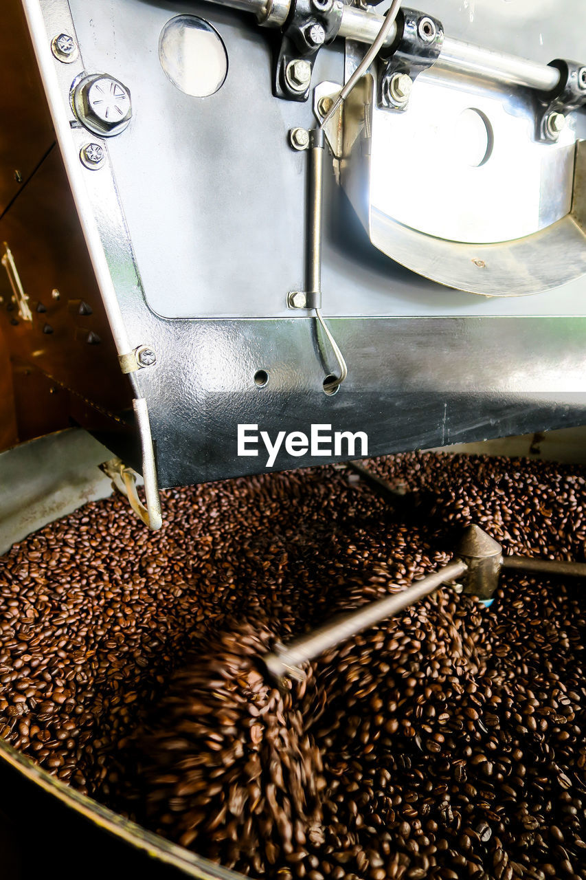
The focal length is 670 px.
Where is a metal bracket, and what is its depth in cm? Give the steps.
Position in the image: (408, 57)
Opposite edges: (386, 107), (426, 15)
Size in the image = √((426 − 386)² + (107 − 15)²) = 100 px
Actual size ≈ 7.5 cm
Depth = focal length × actual size / size in the image = 670 × 7.5 / 100 = 50.2 cm
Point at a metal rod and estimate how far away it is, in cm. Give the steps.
Position in the image: (356, 623)
Opposite edges: (267, 669), (466, 565)
Size in the image = √((466 − 267)² + (669 − 565)²) = 225 px
Actual size ≈ 16.6 cm
Depth = focal length × actual size / size in the image = 670 × 16.6 / 225 = 49.4 cm
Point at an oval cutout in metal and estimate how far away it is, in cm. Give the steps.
Position in the image: (193, 56)
Opposite edges: (176, 16), (210, 94)
Size in the image = √((210 − 176)² + (94 − 16)²) = 85 px
Actual size ≈ 5.7 cm
Depth = focal length × actual size / size in the image = 670 × 5.7 / 85 = 44.9 cm
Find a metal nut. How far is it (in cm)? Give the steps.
Position in the image: (102, 104)
Opposite edges: (82, 79), (123, 129)
Size in the image = √((123 − 82)² + (129 − 79)²) = 65 px
Actual size ≈ 4.1 cm
Depth = focal length × actual size / size in the image = 670 × 4.1 / 65 = 42.3 cm
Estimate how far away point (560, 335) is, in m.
0.667
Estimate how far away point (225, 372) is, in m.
0.494
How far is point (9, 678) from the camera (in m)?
0.538
